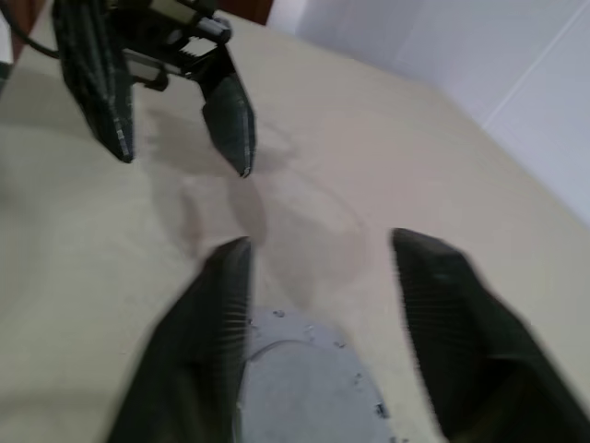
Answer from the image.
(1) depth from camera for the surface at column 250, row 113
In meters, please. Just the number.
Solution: 0.176
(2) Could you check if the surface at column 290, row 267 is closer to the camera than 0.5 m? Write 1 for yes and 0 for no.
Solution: 1
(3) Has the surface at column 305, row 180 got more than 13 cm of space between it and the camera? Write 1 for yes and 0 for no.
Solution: 1
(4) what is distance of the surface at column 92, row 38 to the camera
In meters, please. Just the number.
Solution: 0.130
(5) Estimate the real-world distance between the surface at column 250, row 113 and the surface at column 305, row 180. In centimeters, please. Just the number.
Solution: 14.4
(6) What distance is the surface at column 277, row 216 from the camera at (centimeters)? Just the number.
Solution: 27.1
